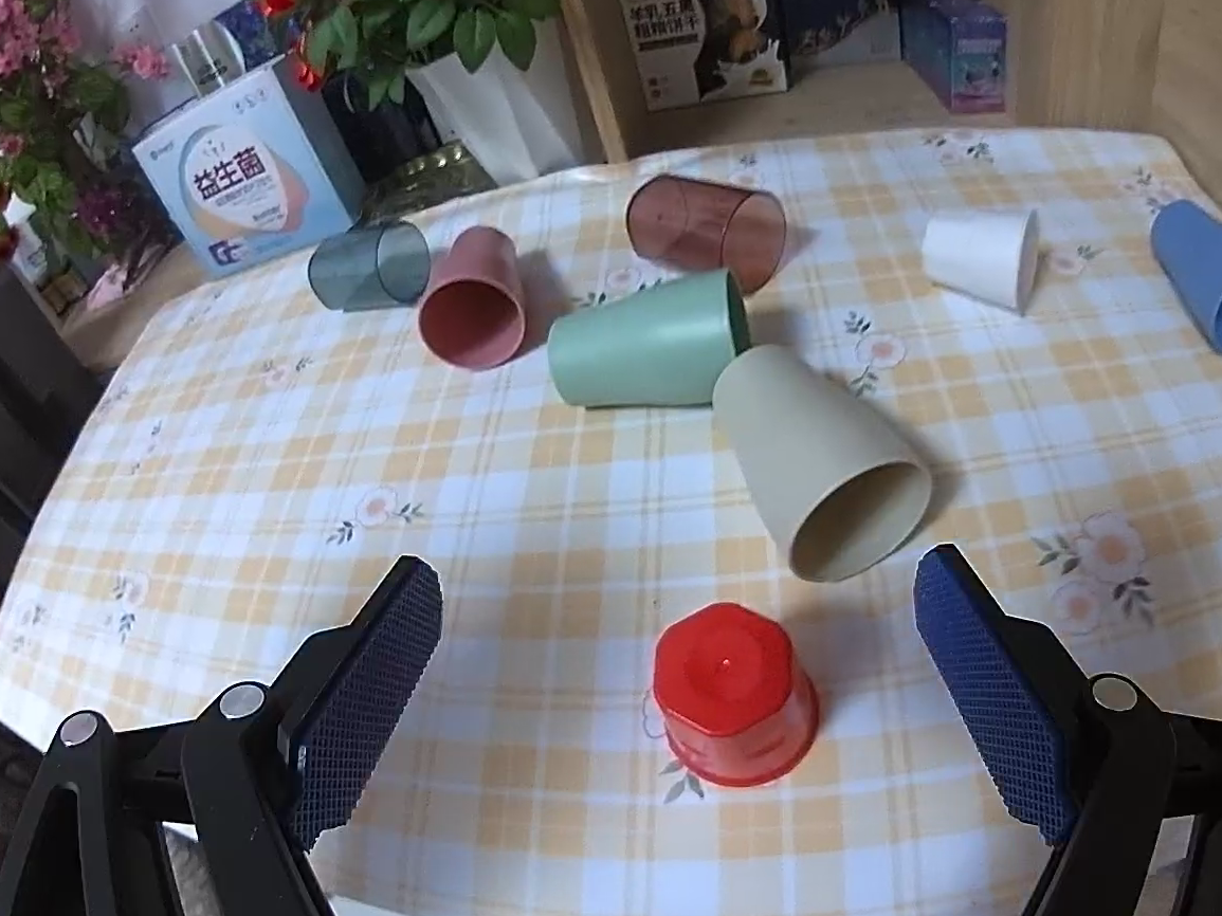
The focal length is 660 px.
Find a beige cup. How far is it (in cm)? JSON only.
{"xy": [779, 432], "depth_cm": 27.6}
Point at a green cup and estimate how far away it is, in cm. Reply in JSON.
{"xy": [661, 346], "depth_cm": 33.7}
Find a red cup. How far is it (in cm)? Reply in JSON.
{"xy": [732, 690], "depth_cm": 19.4}
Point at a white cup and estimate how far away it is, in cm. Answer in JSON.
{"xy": [985, 255], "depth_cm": 35.1}
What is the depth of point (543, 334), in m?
0.449
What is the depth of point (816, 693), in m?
0.251
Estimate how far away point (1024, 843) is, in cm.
18.3
